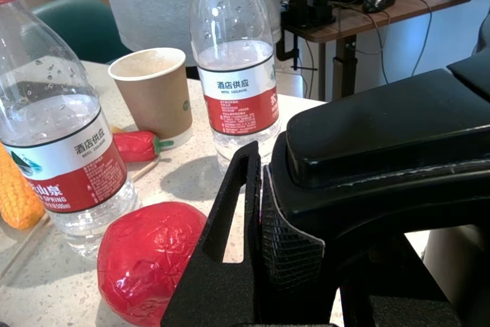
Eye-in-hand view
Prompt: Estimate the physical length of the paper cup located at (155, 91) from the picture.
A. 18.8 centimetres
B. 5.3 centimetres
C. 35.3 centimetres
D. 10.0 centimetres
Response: D

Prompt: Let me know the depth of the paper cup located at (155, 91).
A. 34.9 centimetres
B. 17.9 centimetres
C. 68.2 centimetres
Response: A

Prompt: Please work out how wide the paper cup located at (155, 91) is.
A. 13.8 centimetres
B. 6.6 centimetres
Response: B

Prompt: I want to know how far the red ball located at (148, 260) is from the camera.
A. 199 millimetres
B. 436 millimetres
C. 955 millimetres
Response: A

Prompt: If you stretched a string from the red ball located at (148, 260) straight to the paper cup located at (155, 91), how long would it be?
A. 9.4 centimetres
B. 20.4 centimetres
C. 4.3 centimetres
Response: B

